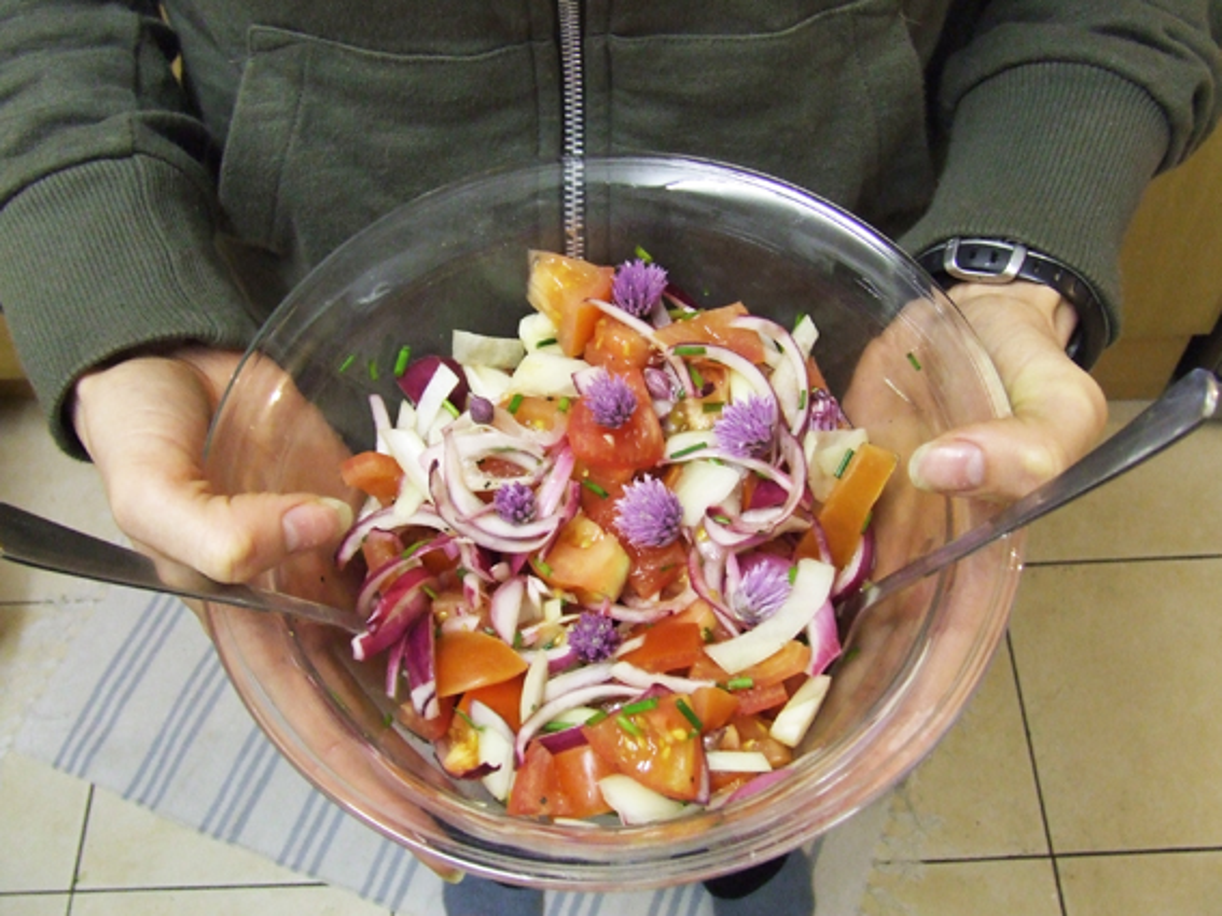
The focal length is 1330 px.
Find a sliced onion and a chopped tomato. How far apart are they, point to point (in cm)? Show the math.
Sliced onion: at (563, 705), depth: about 43.4 cm
Chopped tomato: at (654, 748), depth: about 41.8 cm
Offset across the image: about 3.1 cm
Depth offset = 43.4 - 41.8 = 1.6 cm
Distance = sqrt(offset across the image^2 + depth offset^2) = sqrt(3.1^2 + 1.6^2) = 3.5 cm
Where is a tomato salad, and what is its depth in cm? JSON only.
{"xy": [611, 546], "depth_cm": 44.5}
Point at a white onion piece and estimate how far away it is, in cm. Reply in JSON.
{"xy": [779, 621], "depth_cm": 42.9}
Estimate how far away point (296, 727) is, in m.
0.41
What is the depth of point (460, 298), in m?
0.49
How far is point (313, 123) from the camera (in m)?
0.48
